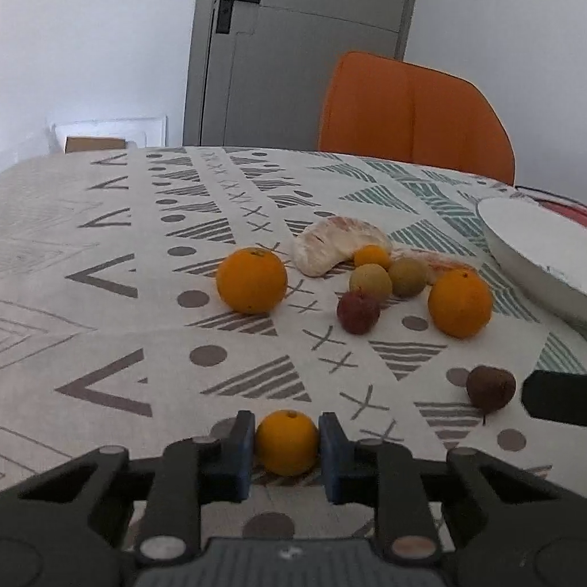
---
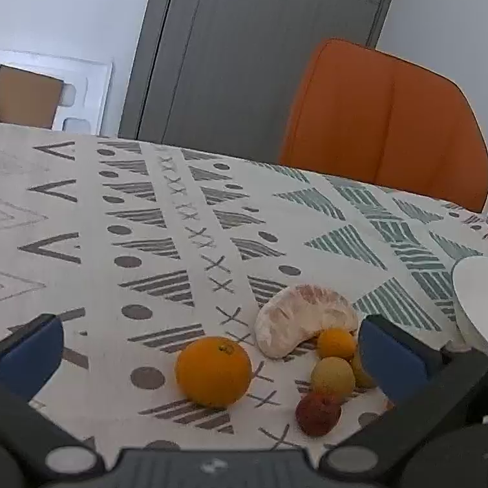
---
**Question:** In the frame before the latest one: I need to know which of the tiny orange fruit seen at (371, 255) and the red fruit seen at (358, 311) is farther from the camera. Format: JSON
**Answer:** {"result": "tiny orange fruit"}

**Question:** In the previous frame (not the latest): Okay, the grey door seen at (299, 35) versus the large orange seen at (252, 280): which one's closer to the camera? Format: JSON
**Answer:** {"result": "large orange"}

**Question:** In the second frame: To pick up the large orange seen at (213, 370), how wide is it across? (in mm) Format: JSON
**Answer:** {"result_mm": 39}

